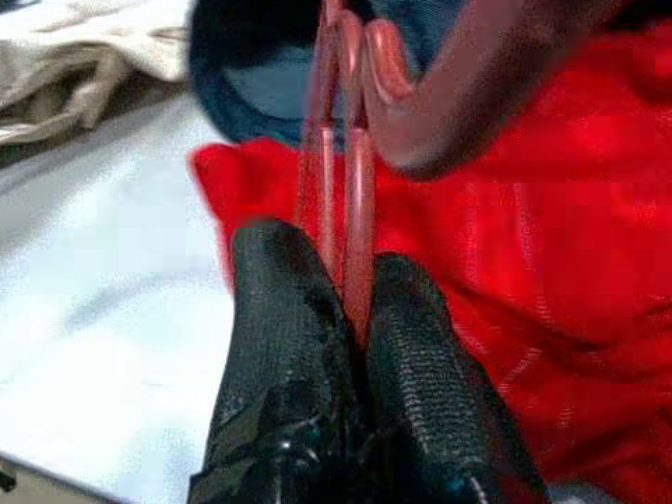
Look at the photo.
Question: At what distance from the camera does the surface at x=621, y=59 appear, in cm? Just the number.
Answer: 19.3

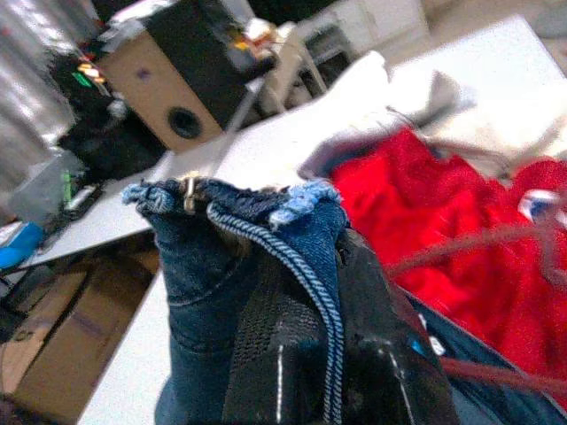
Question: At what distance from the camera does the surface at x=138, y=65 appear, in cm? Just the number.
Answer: 91.1

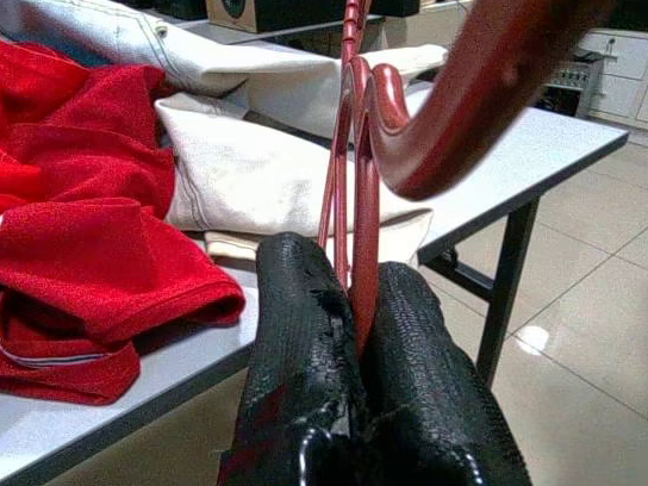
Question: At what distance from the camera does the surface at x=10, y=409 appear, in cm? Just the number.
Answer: 22.0

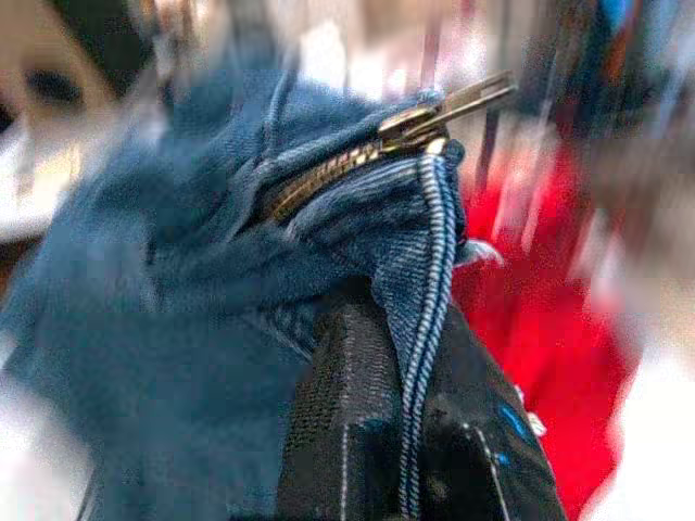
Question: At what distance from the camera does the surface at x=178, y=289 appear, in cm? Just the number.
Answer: 12.2

